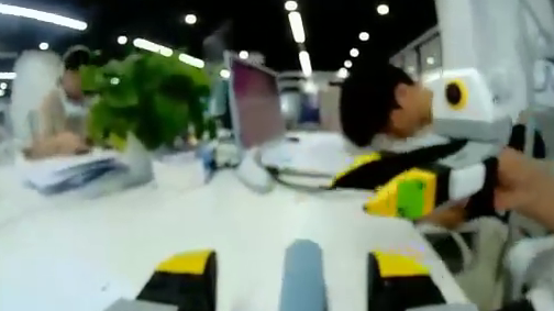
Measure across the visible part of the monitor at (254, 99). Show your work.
Physical span ≈ 21.8 cm
Opposite edges: (250, 63), (261, 144)
Apparent span = √((261 − 250)² + (144 − 63)²) = 82 px
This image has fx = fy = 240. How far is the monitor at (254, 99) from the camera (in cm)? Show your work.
Depth = focal length × physical span / apparent span = 240 × 21.8 / 82 = 63.8 cm
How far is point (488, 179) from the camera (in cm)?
15.4
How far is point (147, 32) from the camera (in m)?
3.723
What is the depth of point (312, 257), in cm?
11.2
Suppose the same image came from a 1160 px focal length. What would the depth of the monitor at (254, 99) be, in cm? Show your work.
Depth = focal length × physical span / apparent span = 1160 × 21.8 / 82 = 308.4 cm
